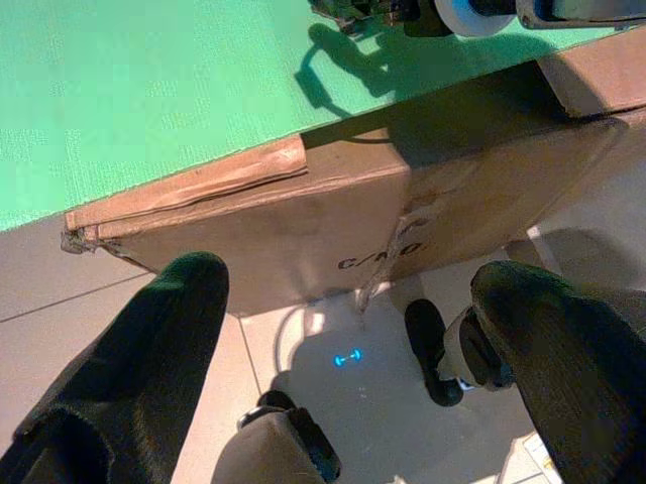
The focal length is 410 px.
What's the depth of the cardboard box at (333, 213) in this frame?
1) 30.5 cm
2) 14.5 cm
1) 30.5 cm
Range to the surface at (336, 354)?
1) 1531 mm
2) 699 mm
2) 699 mm
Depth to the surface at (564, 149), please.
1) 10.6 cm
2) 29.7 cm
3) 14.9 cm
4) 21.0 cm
2) 29.7 cm
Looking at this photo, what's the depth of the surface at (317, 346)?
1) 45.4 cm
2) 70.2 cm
2) 70.2 cm
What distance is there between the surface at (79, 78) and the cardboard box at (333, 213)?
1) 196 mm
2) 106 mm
1) 196 mm
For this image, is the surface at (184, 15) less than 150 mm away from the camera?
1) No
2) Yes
1) No
